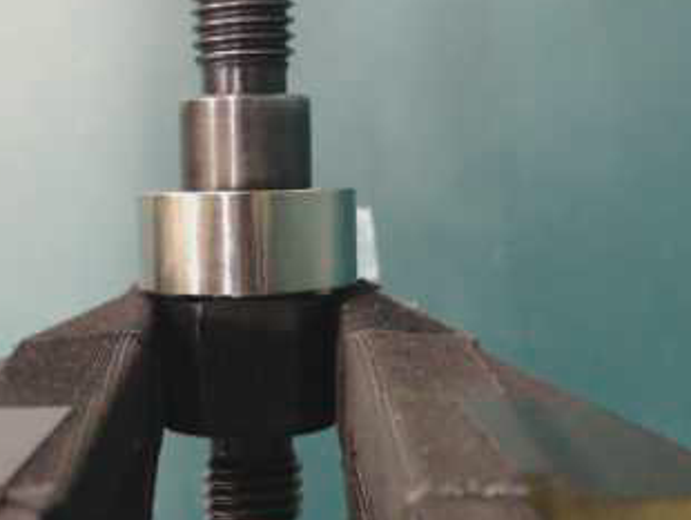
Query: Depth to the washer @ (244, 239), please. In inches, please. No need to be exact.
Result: about 6 inches
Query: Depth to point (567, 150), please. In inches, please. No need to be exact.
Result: about 10 inches
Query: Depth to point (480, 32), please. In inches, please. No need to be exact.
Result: about 10 inches
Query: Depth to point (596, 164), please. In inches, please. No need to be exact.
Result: about 10 inches
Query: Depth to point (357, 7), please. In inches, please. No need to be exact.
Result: about 10 inches
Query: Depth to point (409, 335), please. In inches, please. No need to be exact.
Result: about 5 inches
